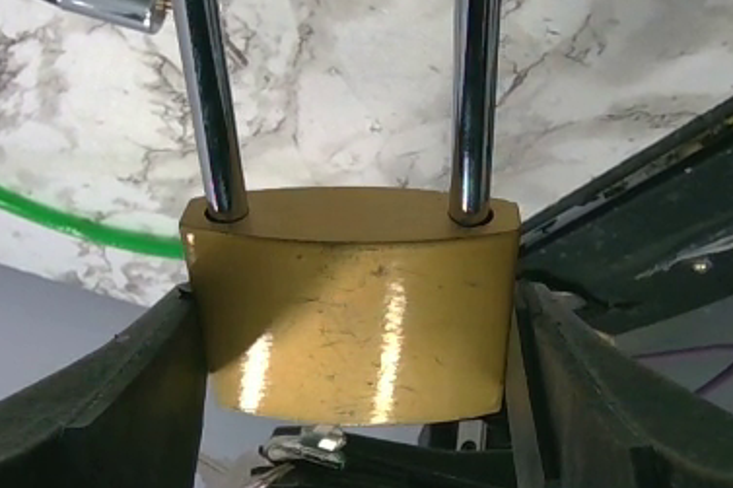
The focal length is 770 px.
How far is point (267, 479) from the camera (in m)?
0.18
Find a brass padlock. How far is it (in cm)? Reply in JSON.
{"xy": [354, 306], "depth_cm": 12.7}
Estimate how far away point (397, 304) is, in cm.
12.8
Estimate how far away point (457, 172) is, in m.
0.12
